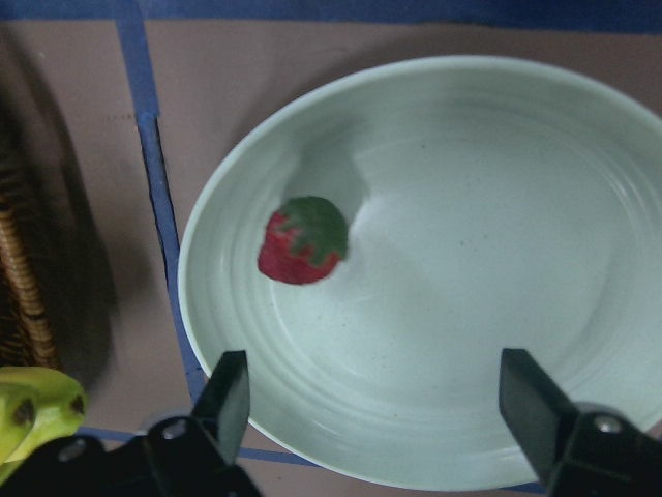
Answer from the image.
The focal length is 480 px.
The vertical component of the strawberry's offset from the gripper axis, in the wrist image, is 3.7cm up.
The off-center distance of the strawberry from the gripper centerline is 2.4cm left.
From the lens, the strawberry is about 17.1cm away.
